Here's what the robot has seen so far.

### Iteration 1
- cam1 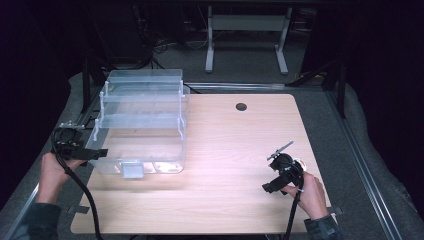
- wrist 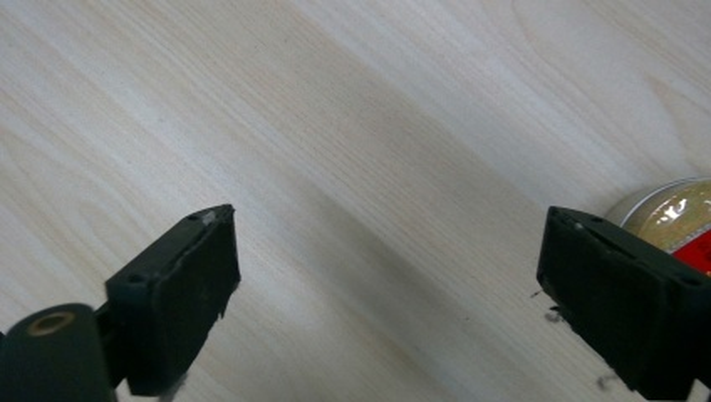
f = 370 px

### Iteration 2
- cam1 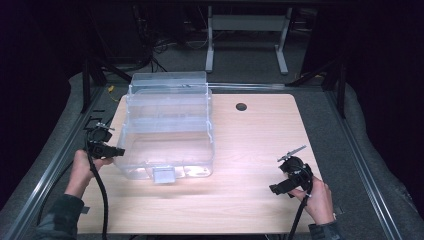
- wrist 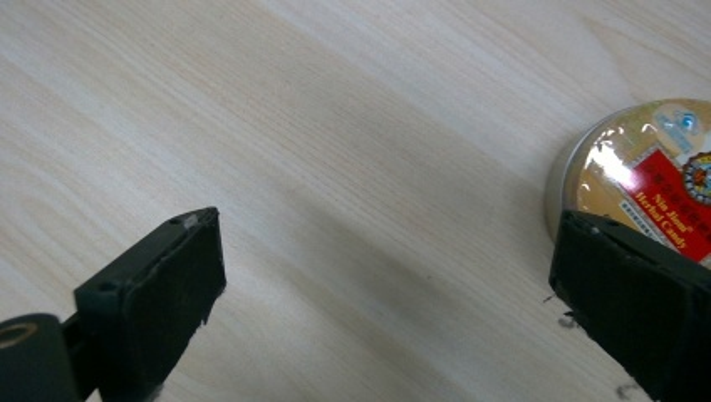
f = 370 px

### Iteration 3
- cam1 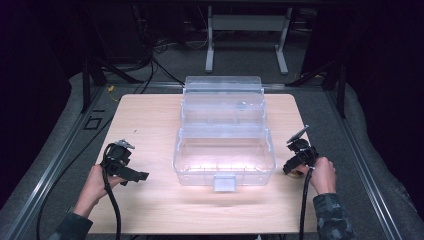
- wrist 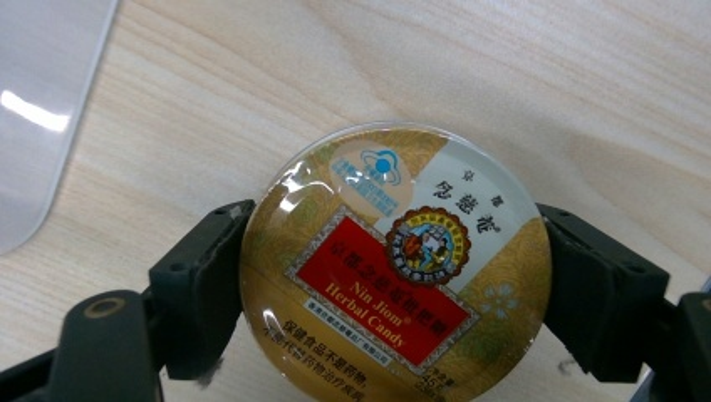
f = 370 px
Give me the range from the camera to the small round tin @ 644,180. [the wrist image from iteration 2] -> Approx. 12.1 cm.
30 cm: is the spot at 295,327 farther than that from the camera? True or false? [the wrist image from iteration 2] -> False.
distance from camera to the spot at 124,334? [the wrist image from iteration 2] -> Approx. 5.8 cm.
